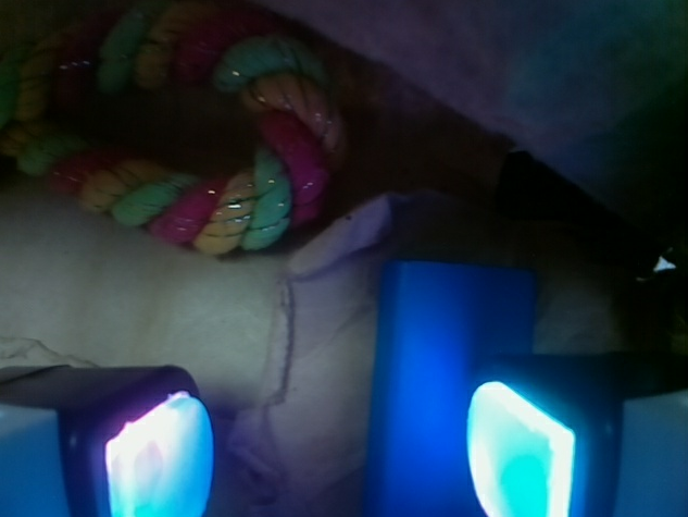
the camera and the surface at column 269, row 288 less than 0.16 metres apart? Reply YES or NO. YES
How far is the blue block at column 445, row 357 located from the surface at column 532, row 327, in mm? It comes to 22 millimetres.
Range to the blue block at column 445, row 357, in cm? Estimated at 7.9 centimetres.
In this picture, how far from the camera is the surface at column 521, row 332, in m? That's 0.082 metres.
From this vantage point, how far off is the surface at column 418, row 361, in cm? The depth is 7.8 centimetres.
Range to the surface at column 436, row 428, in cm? Looks like 7.6 centimetres.
